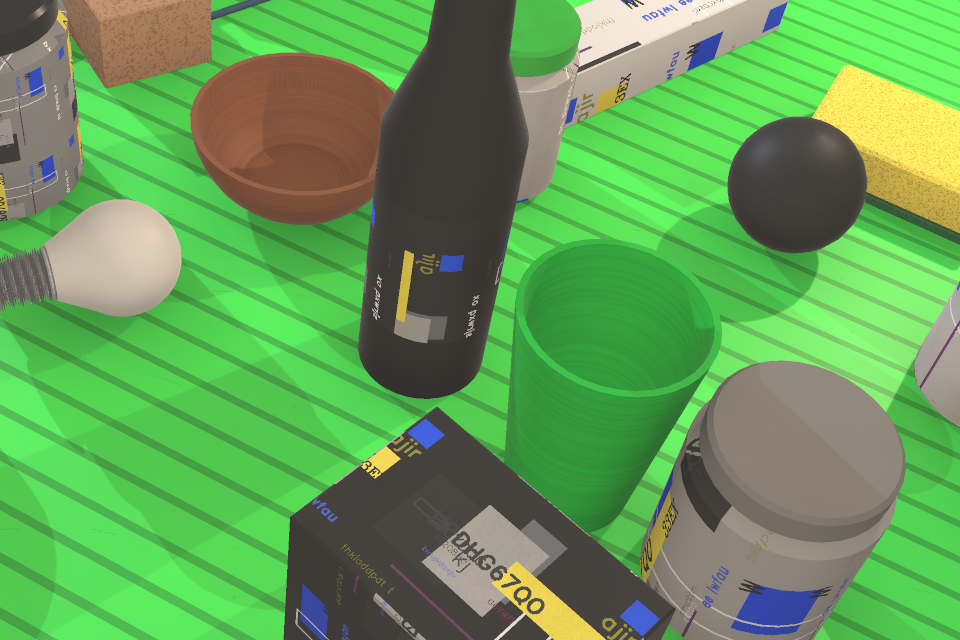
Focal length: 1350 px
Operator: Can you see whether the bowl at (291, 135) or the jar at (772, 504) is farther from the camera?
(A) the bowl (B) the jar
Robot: A
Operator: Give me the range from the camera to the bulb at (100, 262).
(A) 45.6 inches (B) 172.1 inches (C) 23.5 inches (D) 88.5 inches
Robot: C
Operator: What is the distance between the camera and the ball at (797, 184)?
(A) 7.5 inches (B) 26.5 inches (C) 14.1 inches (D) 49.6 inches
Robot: B
